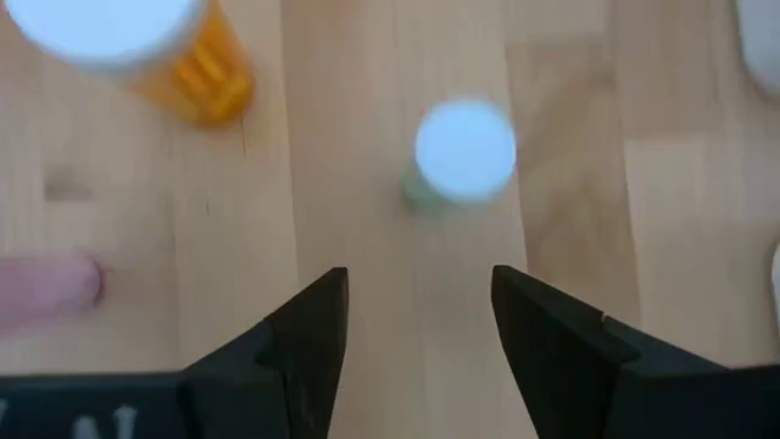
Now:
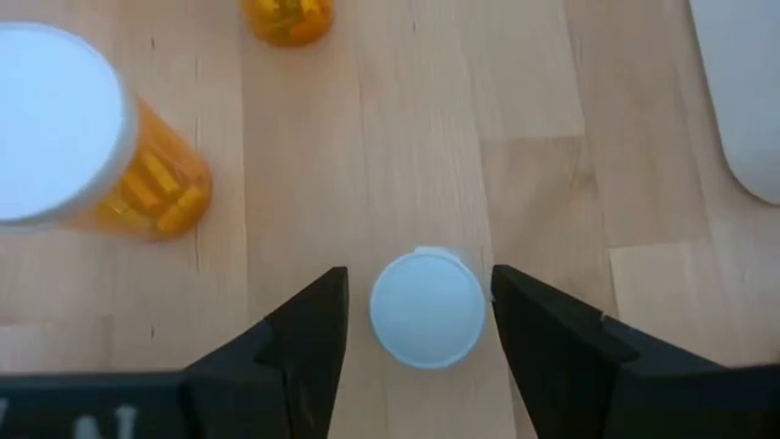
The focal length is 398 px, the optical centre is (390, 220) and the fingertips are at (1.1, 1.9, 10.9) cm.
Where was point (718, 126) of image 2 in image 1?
[738, 18]
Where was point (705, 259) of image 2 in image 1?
[715, 154]
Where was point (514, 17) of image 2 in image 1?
out of view
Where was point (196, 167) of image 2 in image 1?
[242, 58]
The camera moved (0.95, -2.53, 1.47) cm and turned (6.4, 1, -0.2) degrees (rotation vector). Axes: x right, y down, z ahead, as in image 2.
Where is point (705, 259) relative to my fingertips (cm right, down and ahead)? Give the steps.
Same point in image 1: (715, 154)
Lens distortion: small
Without the rotation = (715, 154) rotated by (-6.4, -1, 0.2) degrees = (700, 201)
Parallax in y = 201 - 259 = -58 px
Pixels from centre = 201 - 220 = -19 px
Depth = (focal length · move down - pixels from centre · move ahead) / parallax = (398 · (-2.53) - (-19) · 1.47) / (-58) = (-1006.94 - (-27.93)) / (-58) = -979.01 / (-58) = 16.9 cm
Right of the camera ≈ 13.6 cm
Down from the camera ≈ 1.7 cm
Offset = (right, down, depth) - fingertips = (13.6, 1.7, 16.9) - (1.1, 1.9, 10.9) = (12.5, -0.2, 6.0) cm
Between the fingers? no
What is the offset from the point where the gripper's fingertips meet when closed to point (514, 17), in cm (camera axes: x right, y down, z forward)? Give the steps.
Same point in image 1: out of view, so can't triangulate
Depth by eye ≈ 18.2 cm
Right of the camera ≈ 5.8 cm
Down from the camera ≈ -9.4 cm
Offset = (right, down, depth) - fingertips = (5.8, -9.4, 18.2) - (1.1, 1.9, 10.9) = (4.7, -11.3, 7.3) cm
Between the fingers? no
